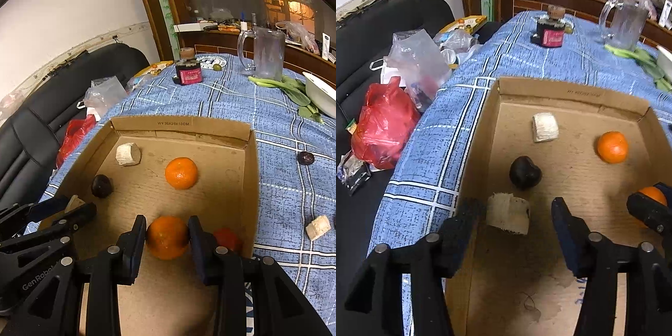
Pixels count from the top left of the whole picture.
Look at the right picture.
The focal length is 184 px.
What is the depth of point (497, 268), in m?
0.12
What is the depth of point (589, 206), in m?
0.15
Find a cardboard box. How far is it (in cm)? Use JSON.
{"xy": [575, 93], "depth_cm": 19.8}
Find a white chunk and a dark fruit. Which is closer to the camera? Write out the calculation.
White chunk: at (545, 131), depth ≈ 16.7 cm
Dark fruit: at (525, 173), depth ≈ 14.5 cm
Comparison: 14.5 < 16.7
Closer to the camera: dark fruit
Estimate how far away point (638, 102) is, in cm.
19.0
